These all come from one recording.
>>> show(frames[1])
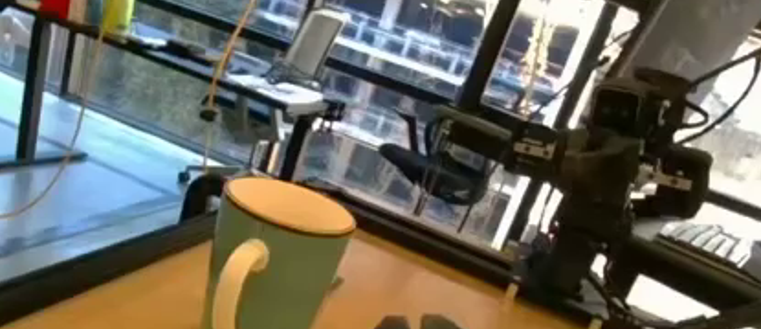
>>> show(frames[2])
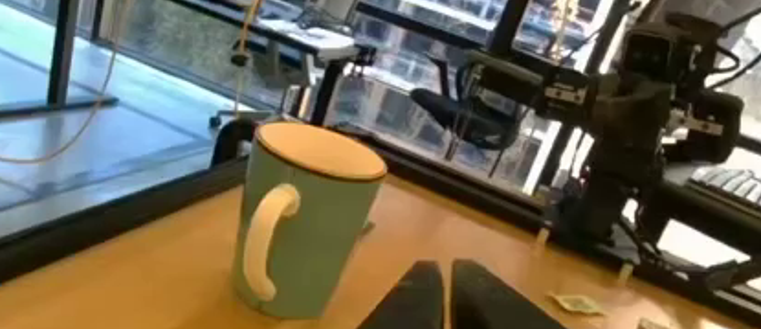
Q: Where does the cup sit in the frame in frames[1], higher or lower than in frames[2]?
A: lower
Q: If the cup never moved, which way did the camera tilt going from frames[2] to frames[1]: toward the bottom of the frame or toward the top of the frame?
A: toward the top of the frame
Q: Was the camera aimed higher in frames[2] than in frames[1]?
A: no
